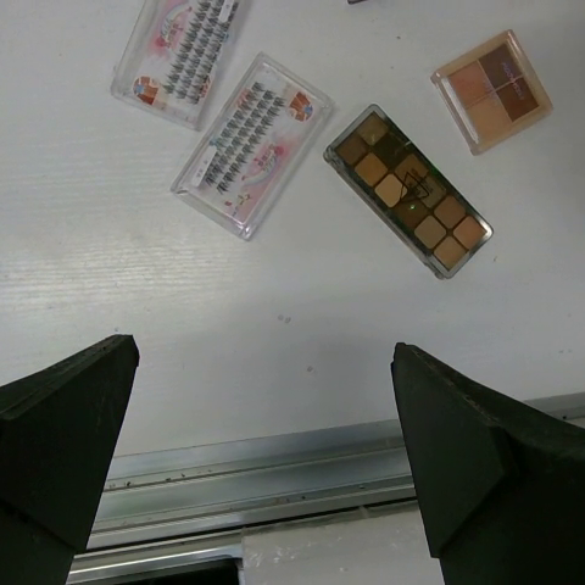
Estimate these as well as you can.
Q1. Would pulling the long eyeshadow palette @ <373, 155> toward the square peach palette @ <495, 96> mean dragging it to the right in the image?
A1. yes

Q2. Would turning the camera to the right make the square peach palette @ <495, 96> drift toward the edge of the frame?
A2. no

